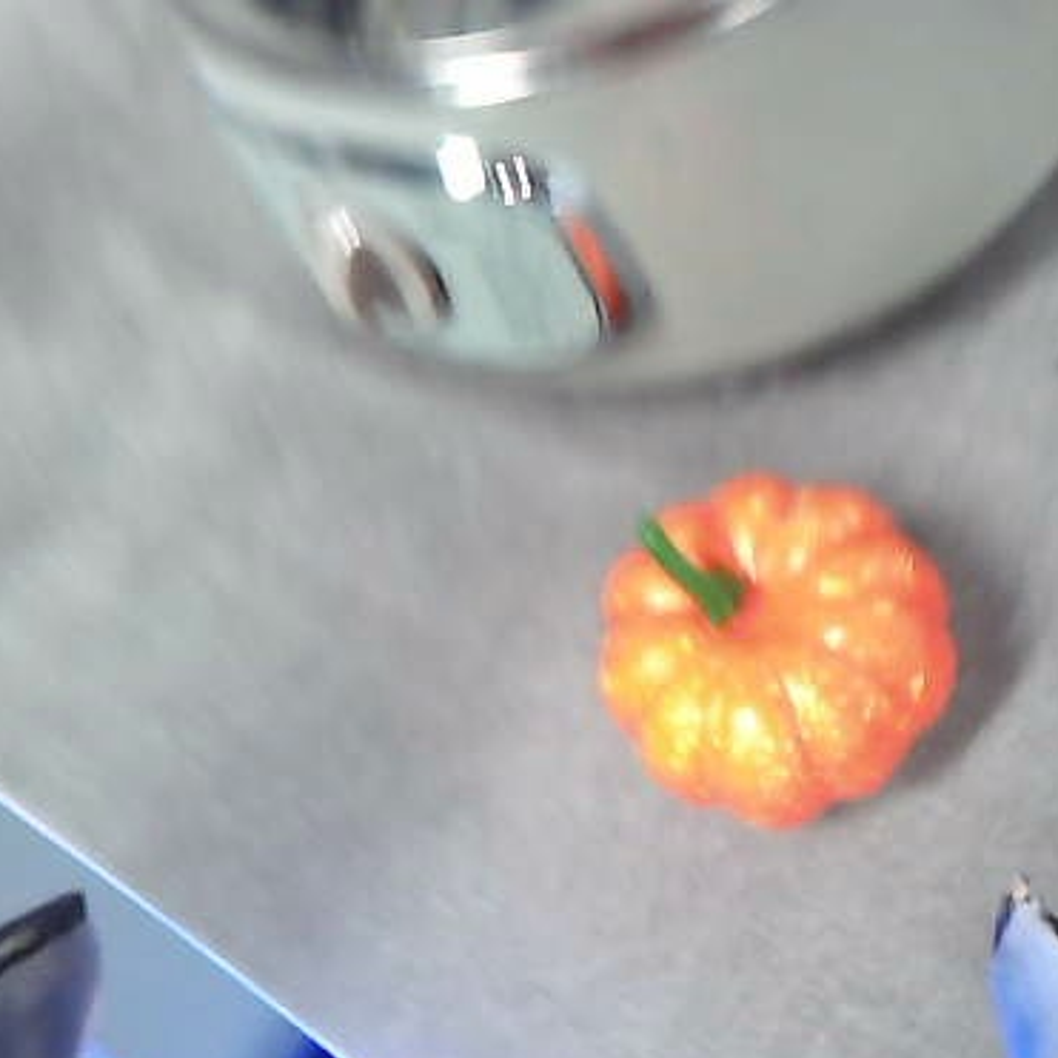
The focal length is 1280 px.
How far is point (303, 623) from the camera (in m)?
0.39
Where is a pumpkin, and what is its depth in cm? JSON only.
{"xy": [782, 645], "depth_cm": 29.4}
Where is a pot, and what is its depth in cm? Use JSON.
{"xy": [700, 158], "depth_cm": 26.5}
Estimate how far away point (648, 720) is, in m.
0.31
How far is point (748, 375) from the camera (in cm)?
36.6
